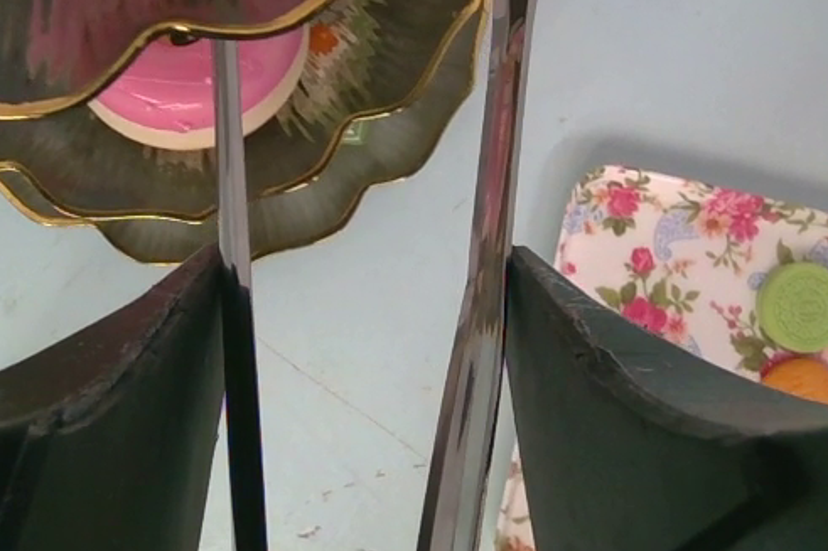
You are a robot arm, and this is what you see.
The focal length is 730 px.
If you ran np.flipud on the photo, which side would the pink donut cake located at <155, 103> appear on, right or left?
=> left
Compared with the left side of the image, does the right side show less or more of the pink donut cake located at <155, 103>?
=> less
